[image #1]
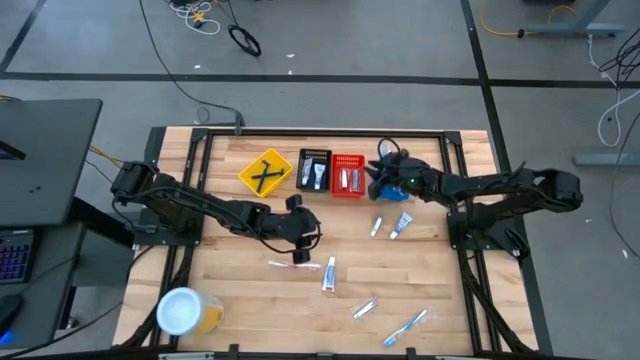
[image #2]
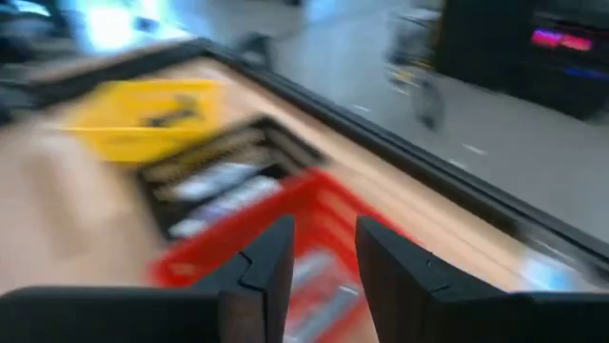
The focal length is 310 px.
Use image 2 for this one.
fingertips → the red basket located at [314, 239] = 172 millimetres
